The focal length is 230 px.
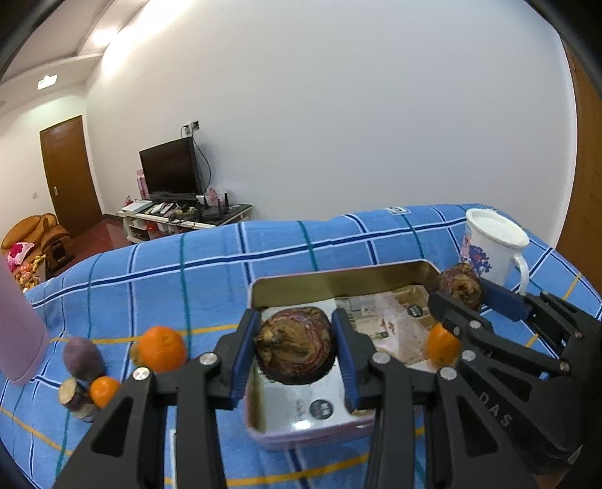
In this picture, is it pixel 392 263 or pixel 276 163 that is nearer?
pixel 392 263

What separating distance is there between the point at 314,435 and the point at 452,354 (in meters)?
0.138

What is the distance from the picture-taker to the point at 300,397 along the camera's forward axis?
0.164m

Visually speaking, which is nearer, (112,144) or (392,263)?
(392,263)

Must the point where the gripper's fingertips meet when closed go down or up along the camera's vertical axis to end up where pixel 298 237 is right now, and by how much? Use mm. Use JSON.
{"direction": "up", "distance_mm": 59}

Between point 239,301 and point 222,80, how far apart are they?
5.192ft

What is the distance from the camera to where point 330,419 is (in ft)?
0.474

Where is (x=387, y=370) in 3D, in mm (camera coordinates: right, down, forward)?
(33, 40, 70)

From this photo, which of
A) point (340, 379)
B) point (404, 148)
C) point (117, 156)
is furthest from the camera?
point (117, 156)

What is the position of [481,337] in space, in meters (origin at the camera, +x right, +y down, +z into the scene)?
(0.091, 0.039, 0.080)

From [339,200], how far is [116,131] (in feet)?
9.313

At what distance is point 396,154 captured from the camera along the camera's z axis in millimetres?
1003

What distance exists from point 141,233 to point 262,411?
229.9 centimetres

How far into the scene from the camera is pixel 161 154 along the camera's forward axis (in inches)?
59.51

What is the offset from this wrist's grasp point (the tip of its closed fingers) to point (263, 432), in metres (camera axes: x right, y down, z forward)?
(-0.024, 0.099, 0.007)

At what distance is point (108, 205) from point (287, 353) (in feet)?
14.101

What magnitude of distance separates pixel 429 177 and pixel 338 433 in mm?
1207

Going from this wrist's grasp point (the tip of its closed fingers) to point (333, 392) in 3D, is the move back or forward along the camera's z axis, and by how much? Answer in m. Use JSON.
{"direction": "forward", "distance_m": 0.035}

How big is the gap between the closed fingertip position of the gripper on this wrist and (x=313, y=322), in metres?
0.028

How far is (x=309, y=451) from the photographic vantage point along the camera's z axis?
0.406 feet

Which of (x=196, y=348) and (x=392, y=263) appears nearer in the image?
(x=196, y=348)

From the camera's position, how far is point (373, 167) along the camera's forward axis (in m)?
1.094

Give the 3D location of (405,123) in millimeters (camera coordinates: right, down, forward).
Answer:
(546, -657, 897)

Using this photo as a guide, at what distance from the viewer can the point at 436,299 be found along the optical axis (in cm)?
13.1

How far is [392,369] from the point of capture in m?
0.070

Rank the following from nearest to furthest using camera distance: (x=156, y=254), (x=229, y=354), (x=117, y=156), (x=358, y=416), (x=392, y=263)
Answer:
(x=229, y=354), (x=358, y=416), (x=392, y=263), (x=156, y=254), (x=117, y=156)

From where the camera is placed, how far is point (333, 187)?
4.116 ft
